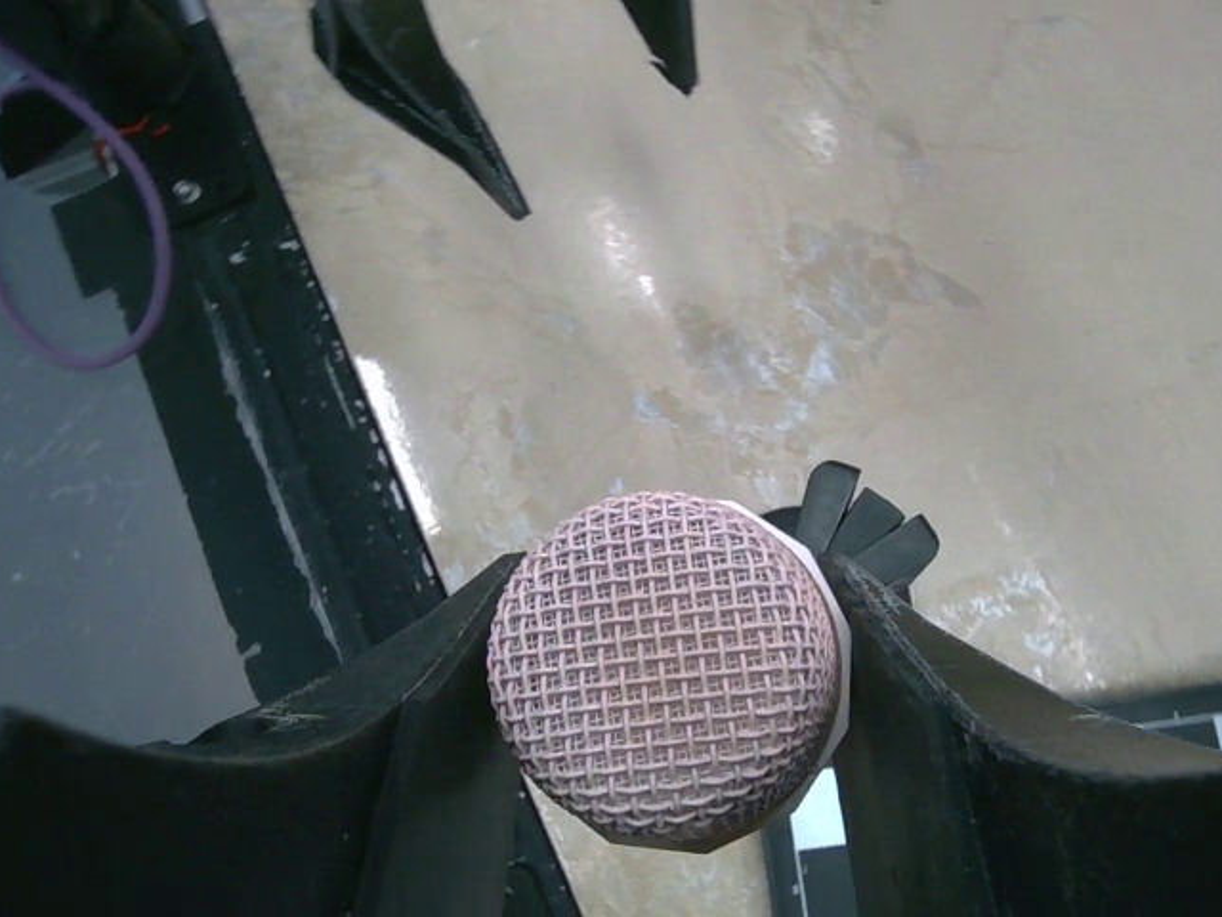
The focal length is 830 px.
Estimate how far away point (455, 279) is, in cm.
48.6
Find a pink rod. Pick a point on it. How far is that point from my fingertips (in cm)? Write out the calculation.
Where the fingertips would meet: at (674, 617), depth ≈ 14.8 cm
Pink rod: at (663, 707), depth ≈ 10.4 cm
Forward = object depth − fingertip depth = 10.4 − 14.8 = -4.4 cm
Right of the fingertips ≈ -0.1 cm
Down from the fingertips ≈ 0.4 cm
Straight-line distance = √(forward² + right² + down²) = √((-4.4)² + (-0.1)² + 0.4²) = 4.4 cm
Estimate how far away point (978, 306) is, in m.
0.470
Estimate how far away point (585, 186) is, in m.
0.493
